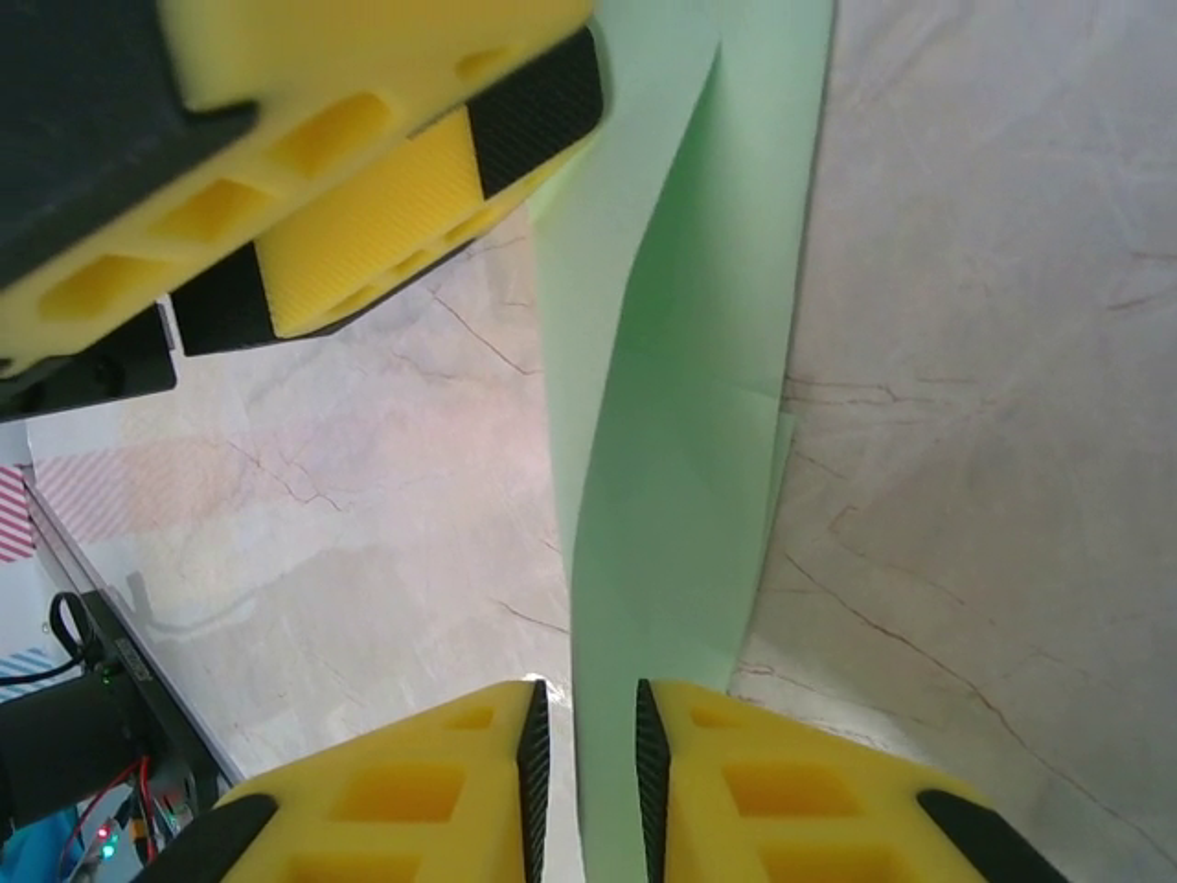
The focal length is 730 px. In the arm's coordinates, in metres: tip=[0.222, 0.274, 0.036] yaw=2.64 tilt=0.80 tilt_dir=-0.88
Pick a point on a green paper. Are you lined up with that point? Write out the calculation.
Green paper: at (668, 238)
Spot straight below the gripper: (713, 644)
Gap right in the image: about -0.008 m
Gap up in the image: about 0.062 m
Image right, in the arm's axes = (cos(yaw), sin(yaw)) = (cos(2.64), sin(2.64)) = (-0.877, 0.481)
Image up, in the arm's axes = (-sin(yaw), cos(yaw)) = (-0.481, -0.877)
Move = gap right * image right + gap up * image up = -0.008 * (-0.877, 0.481) + 0.062 * (-0.481, -0.877) = (-0.023, -0.058) m
Target = tip + move = (0.222, 0.274) + (-0.023, -0.058) = (0.199, 0.216) m
Length of the move = sqrt((-0.023)^2 + (-0.058)^2) = 0.062 m
Lined up (within 0.02 m)? 0.062 >= 0.02, so no
